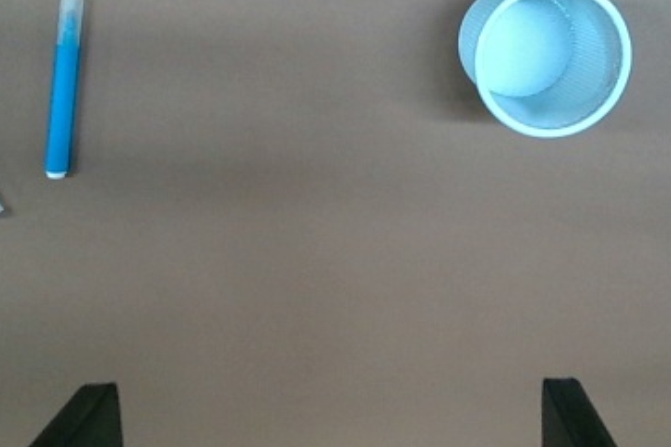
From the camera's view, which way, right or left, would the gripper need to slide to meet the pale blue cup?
Right.
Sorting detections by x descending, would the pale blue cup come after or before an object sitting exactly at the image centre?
Before.
